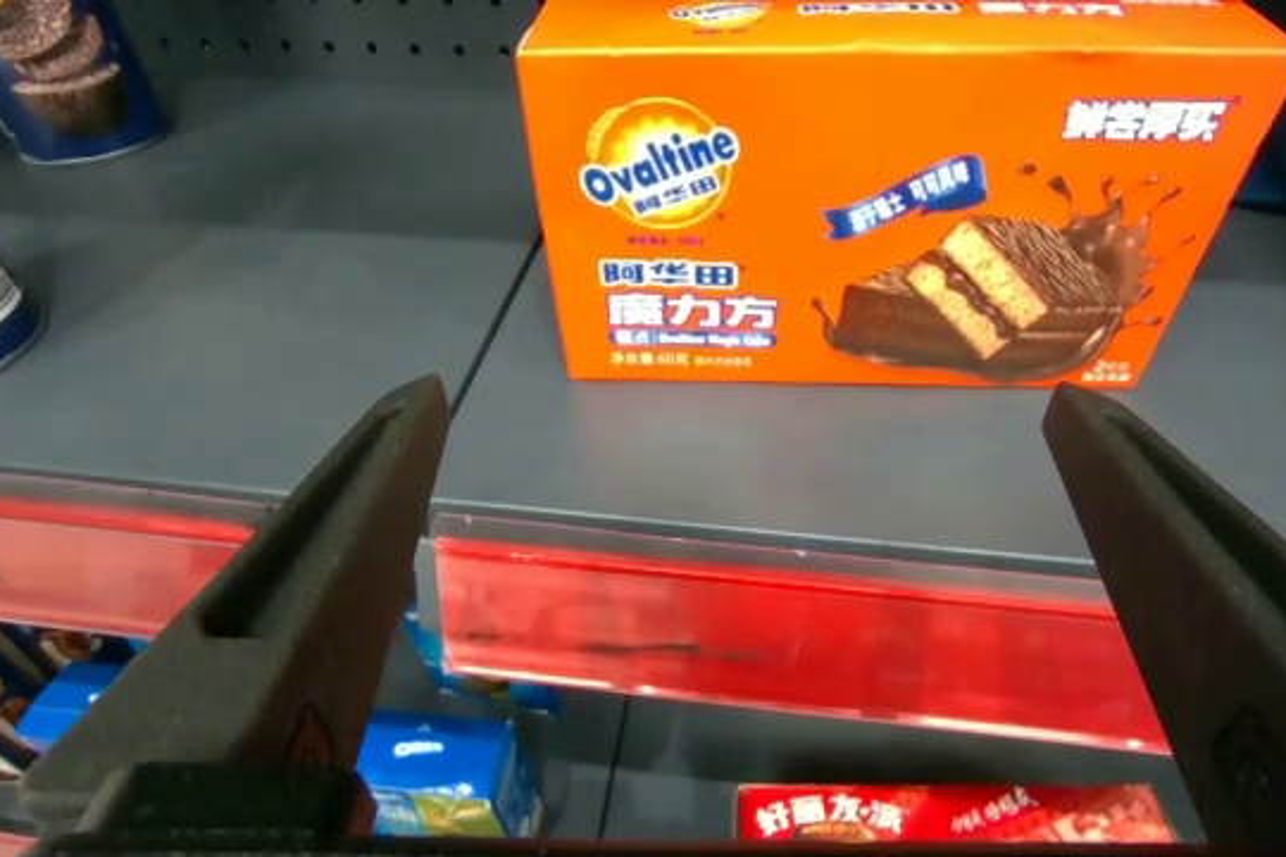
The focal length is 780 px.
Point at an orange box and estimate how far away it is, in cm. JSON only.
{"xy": [877, 191], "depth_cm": 22.4}
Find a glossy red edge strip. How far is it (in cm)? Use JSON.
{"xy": [968, 658], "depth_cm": 22.1}
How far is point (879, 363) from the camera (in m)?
0.27
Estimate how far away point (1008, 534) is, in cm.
22.6
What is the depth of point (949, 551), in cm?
22.2
